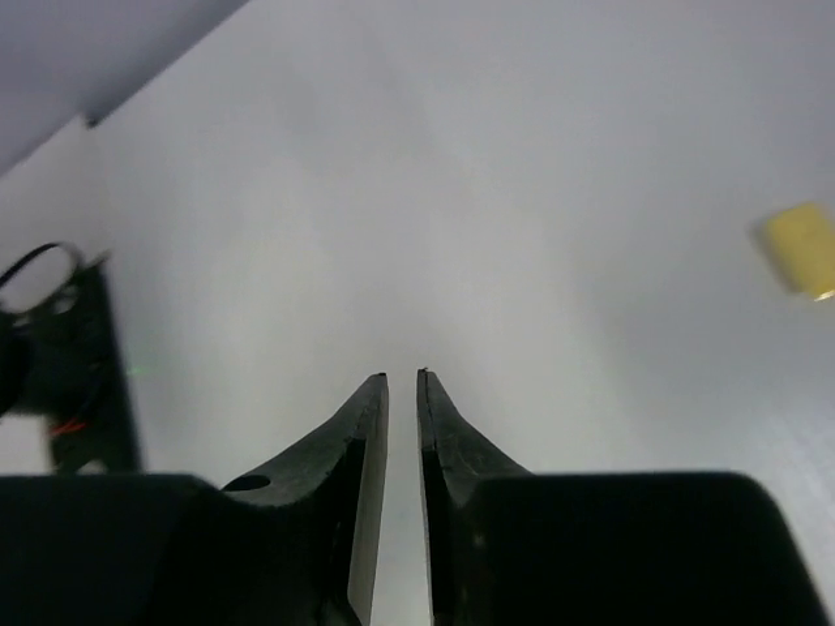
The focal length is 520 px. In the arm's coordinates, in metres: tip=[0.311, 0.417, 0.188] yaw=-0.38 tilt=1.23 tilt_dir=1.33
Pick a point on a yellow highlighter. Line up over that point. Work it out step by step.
Yellow highlighter: at (799, 234)
Spot straight below the gripper: (514, 434)
Error right in the image ≈ 0.150 m
Error up in the image ≈ 0.087 m
Image right, in the arm's axes = (cos(yaw), sin(yaw)) = (cos(-0.38), sin(-0.38)) = (0.929, -0.371)
Image up, in the arm's axes = (-sin(yaw), cos(yaw)) = (0.371, 0.929)
Move = error right · image right + error up · image up = 0.150 · (0.929, -0.371) + 0.087 · (0.371, 0.929) = (0.172, 0.025) m
Target = tip + move = (0.311, 0.417) + (0.172, 0.025) = (0.483, 0.442) m
Distance to move = √(0.172² + 0.025²) = 0.174 m
Lined up to begin with (within 0.02 m)? 0.174 ≥ 0.02, so no
